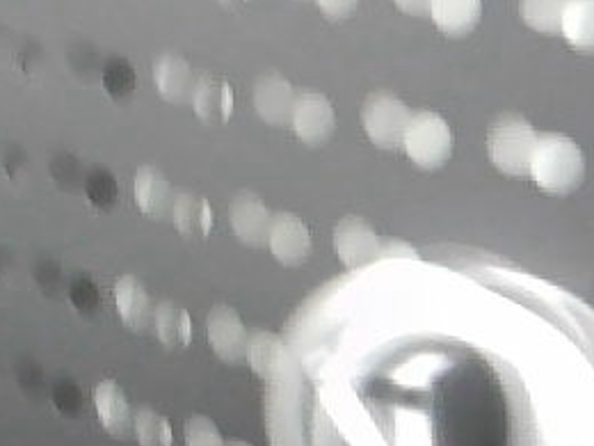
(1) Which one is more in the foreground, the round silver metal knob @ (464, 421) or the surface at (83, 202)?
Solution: the round silver metal knob @ (464, 421)
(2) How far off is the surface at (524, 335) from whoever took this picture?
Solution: about 150 millimeters
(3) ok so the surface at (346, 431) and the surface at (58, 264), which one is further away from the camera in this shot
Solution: the surface at (58, 264)
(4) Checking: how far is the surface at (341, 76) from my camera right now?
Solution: about 166 millimeters
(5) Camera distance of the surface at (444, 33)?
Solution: about 159 millimeters
